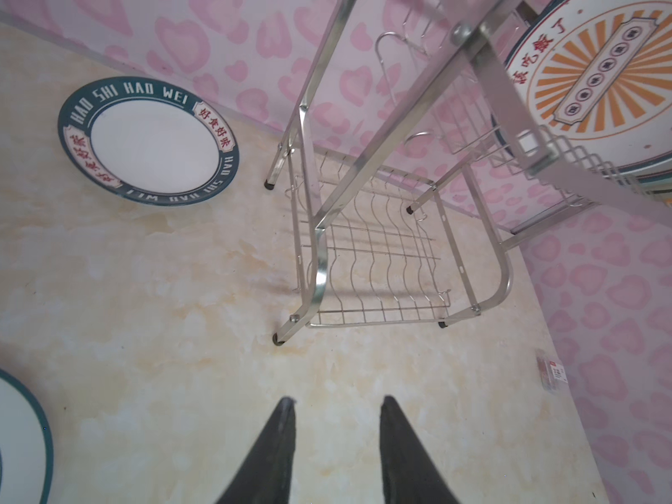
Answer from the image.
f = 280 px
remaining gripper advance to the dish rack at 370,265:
0.37 m
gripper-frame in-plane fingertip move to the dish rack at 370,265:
0.06 m to the right / 0.15 m down
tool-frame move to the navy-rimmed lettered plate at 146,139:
0.25 m to the left / 0.04 m up / 0.35 m forward
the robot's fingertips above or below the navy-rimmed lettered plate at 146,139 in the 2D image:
below
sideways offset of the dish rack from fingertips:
0.06 m to the right
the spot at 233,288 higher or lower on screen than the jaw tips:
higher
